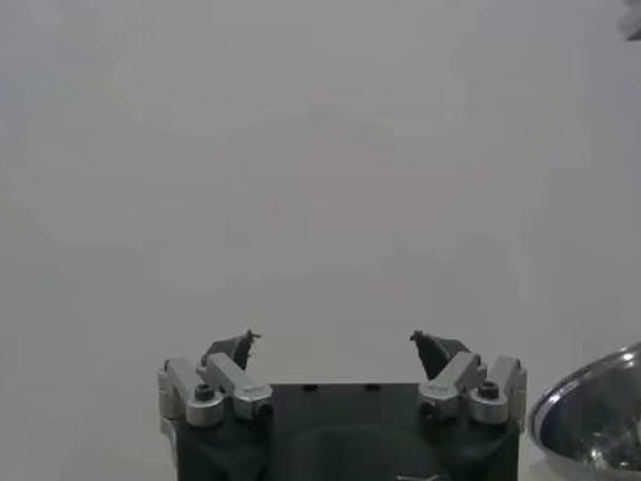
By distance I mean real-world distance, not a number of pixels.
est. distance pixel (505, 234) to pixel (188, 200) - 493 millimeters
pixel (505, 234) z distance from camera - 683 millimeters
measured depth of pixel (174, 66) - 632 millimeters
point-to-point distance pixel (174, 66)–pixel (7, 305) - 420 millimeters
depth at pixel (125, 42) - 623 millimeters
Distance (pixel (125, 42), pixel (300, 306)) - 466 millimeters
